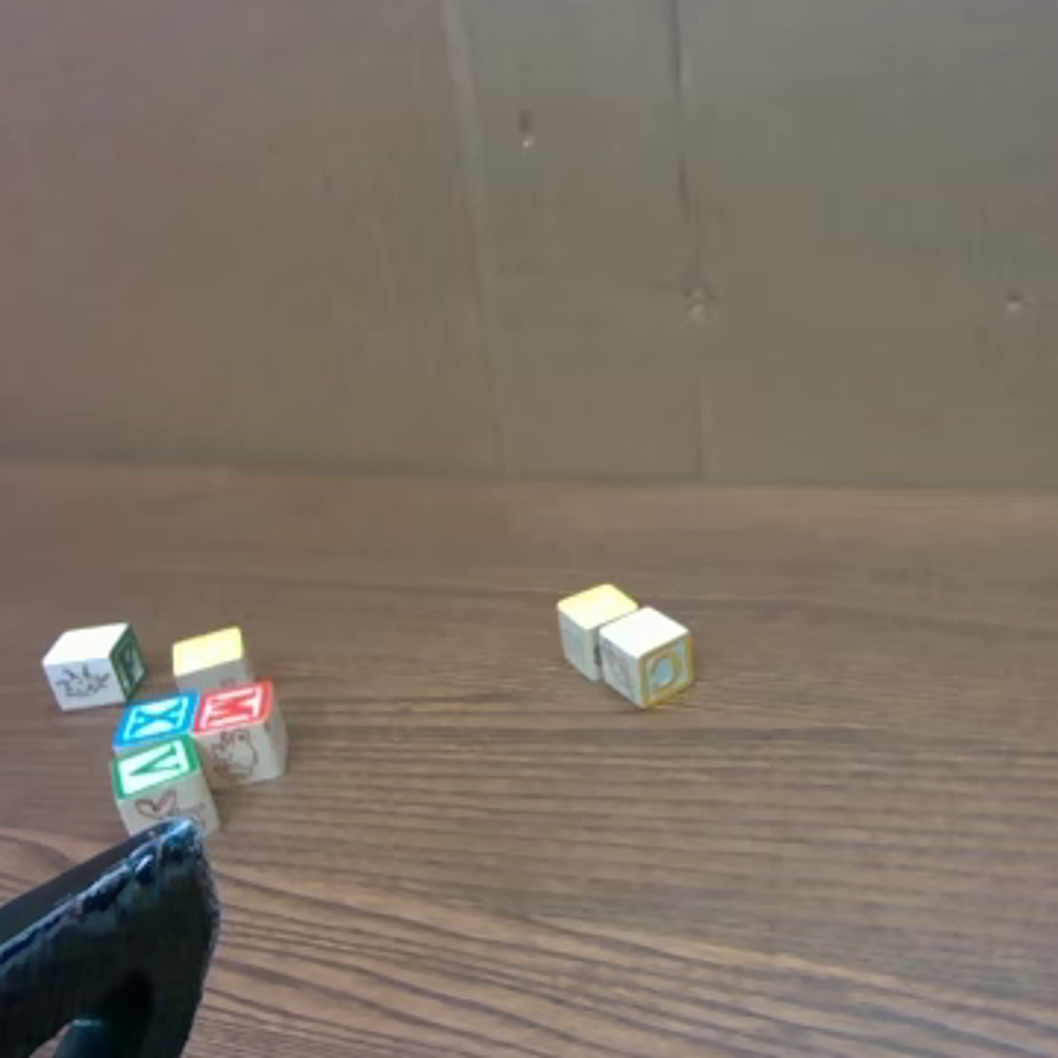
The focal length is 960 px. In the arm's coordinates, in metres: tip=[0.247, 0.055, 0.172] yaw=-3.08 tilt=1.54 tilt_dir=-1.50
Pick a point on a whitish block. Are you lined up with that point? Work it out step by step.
Whitish block: at (648, 645)
Going straight down, the gripper lands: below the picture
Gap right in the picture ≈ -0.023 m
Gap up in the picture ≈ 0.282 m
Picture right, in the arm's axes = (cos(yaw), sin(yaw)) = (cos(-3.08), sin(-3.08)) = (-0.998, -0.062)
Picture up, in the arm's axes = (-sin(yaw), cos(yaw)) = (0.062, -0.998)
Move = gap right × picture right + gap up × picture up = -0.023 × (-0.998, -0.062) + 0.282 × (0.062, -0.998) = (0.040, -0.280) m
Goal = tip + move = (0.247, 0.055) + (0.040, -0.280) = (0.287, -0.225) m
Distance to move = √(0.040² + (-0.280)²) = 0.283 m
Lined up (within 0.02 m)? 0.283 ≥ 0.02, so no
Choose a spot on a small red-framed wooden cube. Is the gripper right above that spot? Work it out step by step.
Small red-framed wooden cube: at (242, 739)
Going straight down, the gripper lands: below the picture
Gap right in the picture ≈ -0.190 m
Gap up in the picture ≈ 0.239 m
Picture right, in the arm's axes = (cos(yaw), sin(yaw)) = (cos(-3.08), sin(-3.08)) = (-0.998, -0.062)
Picture up, in the arm's axes = (-sin(yaw), cos(yaw)) = (0.062, -0.998)
Move = gap right × picture right + gap up × picture up = -0.190 × (-0.998, -0.062) + 0.239 × (0.062, -0.998) = (0.204, -0.227) m
Goal = tip + move = (0.247, 0.055) + (0.204, -0.227) = (0.451, -0.172) m
Distance to move = √(0.204² + (-0.227)²) = 0.305 m
Lined up (within 0.02 m)? 0.305 ≥ 0.02, so no
